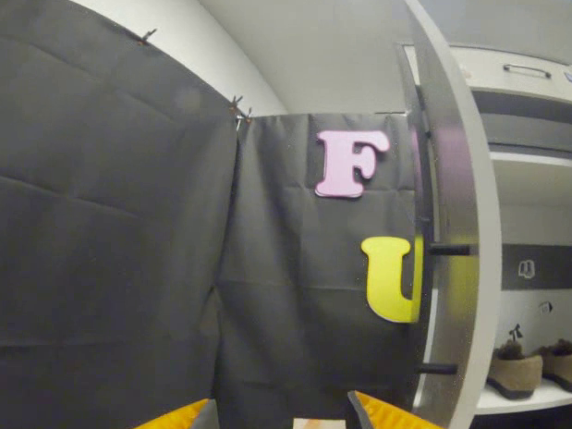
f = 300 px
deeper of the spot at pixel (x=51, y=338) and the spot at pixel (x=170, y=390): the spot at pixel (x=170, y=390)
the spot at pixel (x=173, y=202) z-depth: 131.0 cm
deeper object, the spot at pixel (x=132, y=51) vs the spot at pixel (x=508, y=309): the spot at pixel (x=132, y=51)
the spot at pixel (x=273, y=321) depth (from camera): 143.1 cm
